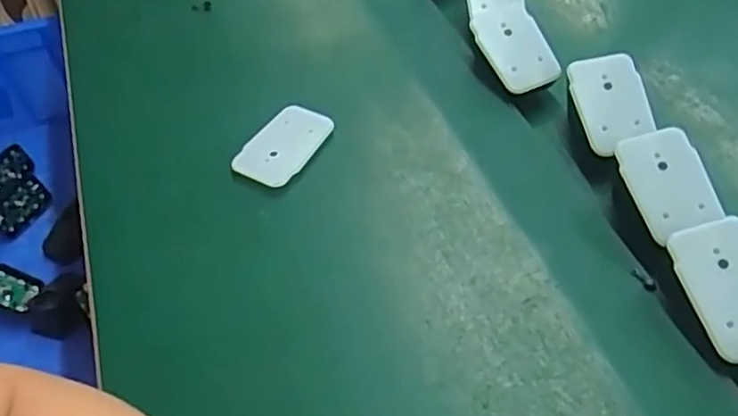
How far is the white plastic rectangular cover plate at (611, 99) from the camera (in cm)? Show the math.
Endpoints: (577, 60), (613, 155)
Real span ≈ 6.4 cm
Span in the image = sqrt((613 - 577)^2 + (155 - 60)^2) = 102 px
Focal length ≈ 650 px
Distance = focal length * real span / span in the image = 650 * 6.4 / 102 = 40.8 cm
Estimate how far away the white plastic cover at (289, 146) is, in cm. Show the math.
Endpoints: (251, 179), (318, 113)
Real span ≈ 6.4 cm
Span in the image = sqrt((318 - 251)^2 + (179 - 113)^2) = 94 px
Distance = focal length * real span / span in the image = 650 * 6.4 / 94 = 44.3 cm
